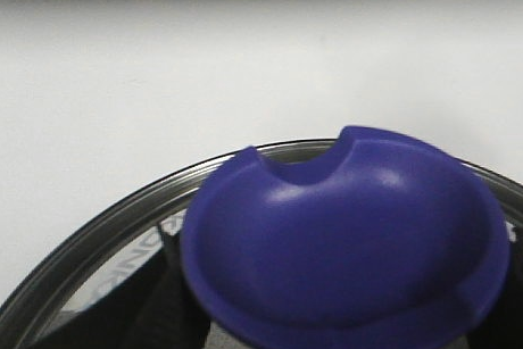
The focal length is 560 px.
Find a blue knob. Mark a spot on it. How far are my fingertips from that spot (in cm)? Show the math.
Where the fingertips would meet: pixel (342, 263), depth: about 11.6 cm
Blue knob: pixel (355, 257), depth: about 10.6 cm
Forward = object depth - fingertip depth = 10.6 - 11.6 = -1.0 cm
Right of the fingertips: about 0.3 cm
Down from the fingertips: about -0.4 cm
Distance = sqrt(forward^2 + right^2 + down^2) = sqrt((-1.0)^2 + 0.3^2 + (-0.4)^2) = 1.1 cm
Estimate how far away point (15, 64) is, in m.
0.37
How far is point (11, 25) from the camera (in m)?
0.35
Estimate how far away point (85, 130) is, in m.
0.40
